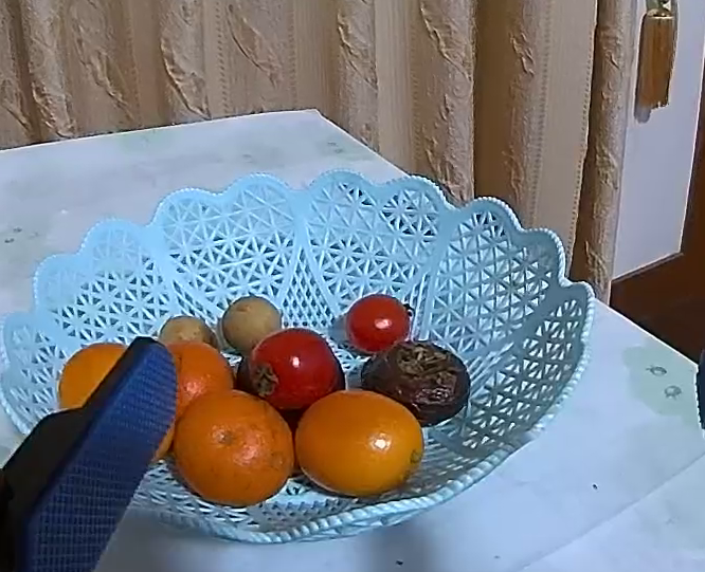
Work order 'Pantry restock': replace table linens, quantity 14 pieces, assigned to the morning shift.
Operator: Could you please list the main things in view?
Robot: Basket, assorted fruit, table, curtain, tassel, gripper
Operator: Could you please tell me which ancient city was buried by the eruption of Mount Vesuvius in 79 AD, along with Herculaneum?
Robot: Pompeii
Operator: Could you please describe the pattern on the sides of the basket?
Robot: The sides have an openwork lattice of small triangles and star-like shapes.
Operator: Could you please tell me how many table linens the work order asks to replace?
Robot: 14 pieces
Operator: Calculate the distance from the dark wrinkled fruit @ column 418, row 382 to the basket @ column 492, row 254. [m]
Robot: Roughly 0.077 m.
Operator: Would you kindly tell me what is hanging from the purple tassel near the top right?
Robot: The tassel is golden-brown, not purple.
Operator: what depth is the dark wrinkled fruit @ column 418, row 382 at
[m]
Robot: I'd say 0.231 m.
